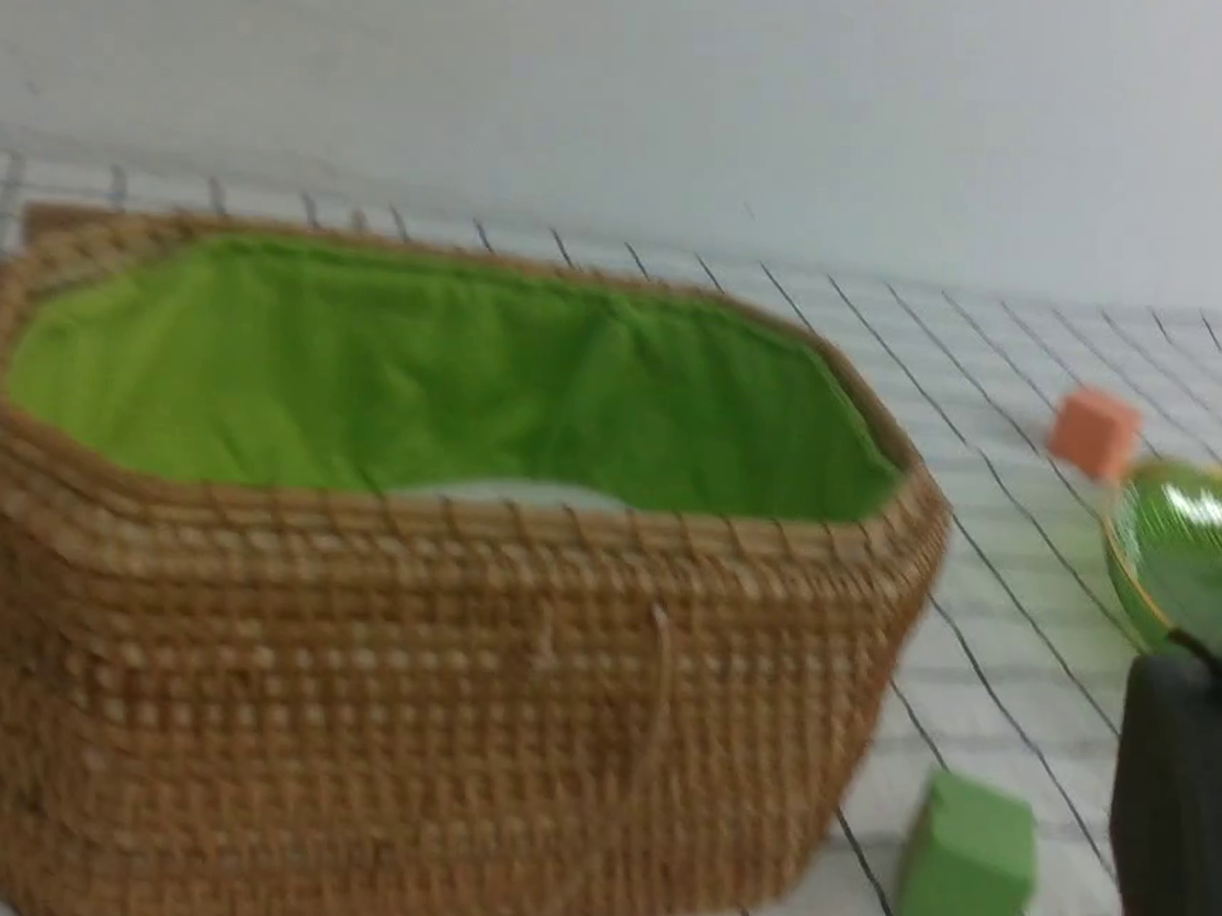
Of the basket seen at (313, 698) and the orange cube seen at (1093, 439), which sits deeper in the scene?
the orange cube

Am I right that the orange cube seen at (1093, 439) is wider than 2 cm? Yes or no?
yes

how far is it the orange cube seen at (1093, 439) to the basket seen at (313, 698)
513 mm

